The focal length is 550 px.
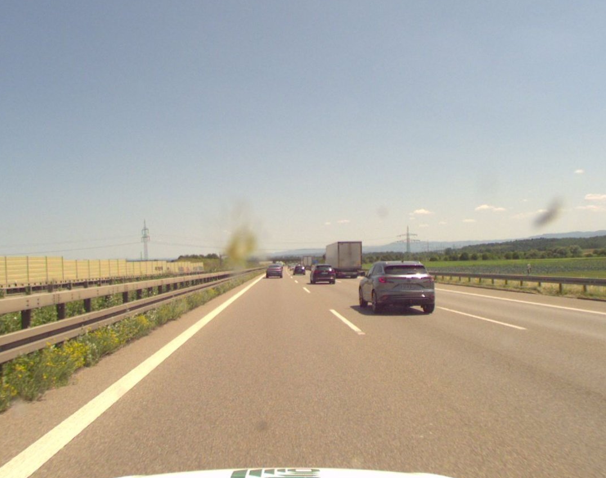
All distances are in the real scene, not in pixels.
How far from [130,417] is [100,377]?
216cm

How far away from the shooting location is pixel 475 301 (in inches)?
864

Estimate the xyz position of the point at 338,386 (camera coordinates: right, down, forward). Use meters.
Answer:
(0.42, 1.81, 6.73)

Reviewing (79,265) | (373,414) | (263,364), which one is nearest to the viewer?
(373,414)

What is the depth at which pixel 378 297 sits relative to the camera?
1649cm

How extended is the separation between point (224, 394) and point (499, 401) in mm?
3123

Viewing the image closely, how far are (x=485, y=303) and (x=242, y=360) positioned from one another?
47.4 feet

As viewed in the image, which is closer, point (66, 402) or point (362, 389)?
point (66, 402)

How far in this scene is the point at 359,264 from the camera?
57787 mm

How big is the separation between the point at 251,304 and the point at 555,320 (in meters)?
11.1

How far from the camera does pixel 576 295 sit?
80.2 feet

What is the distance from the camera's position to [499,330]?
12.4 m

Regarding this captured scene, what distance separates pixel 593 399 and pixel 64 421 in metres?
5.67

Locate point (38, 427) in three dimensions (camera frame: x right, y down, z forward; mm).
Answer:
(-2544, 1781, 4985)

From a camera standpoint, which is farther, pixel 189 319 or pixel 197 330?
pixel 189 319

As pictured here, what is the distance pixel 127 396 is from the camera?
6.24 meters

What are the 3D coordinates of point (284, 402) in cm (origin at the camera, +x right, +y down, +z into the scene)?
(-23, 180, 601)

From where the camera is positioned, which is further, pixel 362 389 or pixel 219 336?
pixel 219 336

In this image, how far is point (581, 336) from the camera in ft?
37.0

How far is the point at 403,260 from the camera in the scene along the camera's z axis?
53.1 feet

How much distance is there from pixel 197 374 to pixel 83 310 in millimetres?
3681

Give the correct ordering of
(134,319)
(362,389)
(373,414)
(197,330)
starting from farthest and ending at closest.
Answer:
(197,330), (134,319), (362,389), (373,414)

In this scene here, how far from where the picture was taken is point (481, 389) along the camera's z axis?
668cm
